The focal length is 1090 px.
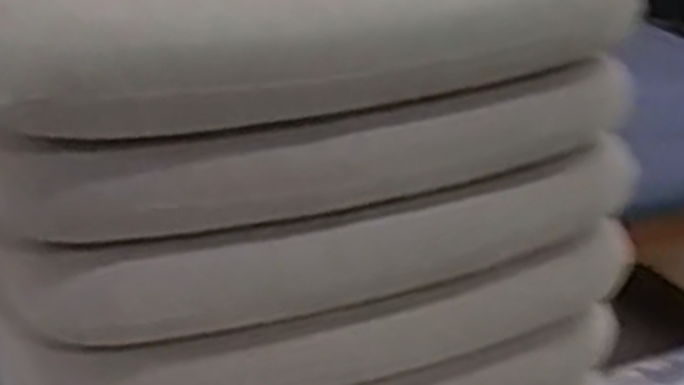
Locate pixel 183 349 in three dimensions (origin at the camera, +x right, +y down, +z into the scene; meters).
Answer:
(-0.093, 0.092, 0.640)

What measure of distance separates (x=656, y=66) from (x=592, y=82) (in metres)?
1.26

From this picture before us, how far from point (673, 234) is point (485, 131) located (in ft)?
3.61

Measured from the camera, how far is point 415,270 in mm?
693

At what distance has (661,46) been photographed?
1.98 m

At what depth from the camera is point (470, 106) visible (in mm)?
665

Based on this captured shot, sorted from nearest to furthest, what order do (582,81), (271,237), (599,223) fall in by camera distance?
1. (271,237)
2. (582,81)
3. (599,223)

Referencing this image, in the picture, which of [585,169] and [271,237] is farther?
[585,169]

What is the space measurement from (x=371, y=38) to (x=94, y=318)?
227mm

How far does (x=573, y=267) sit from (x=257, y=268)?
0.25 meters

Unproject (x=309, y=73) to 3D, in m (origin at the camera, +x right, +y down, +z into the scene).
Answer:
(-0.018, -0.066, 0.608)

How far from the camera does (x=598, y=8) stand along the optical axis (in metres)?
0.70

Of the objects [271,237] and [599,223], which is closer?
[271,237]

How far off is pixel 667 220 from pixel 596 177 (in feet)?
3.27

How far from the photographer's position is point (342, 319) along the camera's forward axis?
687mm

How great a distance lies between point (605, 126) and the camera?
29.32 inches

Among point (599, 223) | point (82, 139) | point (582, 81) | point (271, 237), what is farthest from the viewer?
point (599, 223)

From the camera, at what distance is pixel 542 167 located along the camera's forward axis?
717 millimetres

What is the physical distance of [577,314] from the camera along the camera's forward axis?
79.5 centimetres

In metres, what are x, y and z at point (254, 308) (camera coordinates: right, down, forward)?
(-0.052, 0.069, 0.650)

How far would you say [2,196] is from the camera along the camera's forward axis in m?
0.63

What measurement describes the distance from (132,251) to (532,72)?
0.27m

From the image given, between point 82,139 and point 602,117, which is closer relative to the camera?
point 82,139
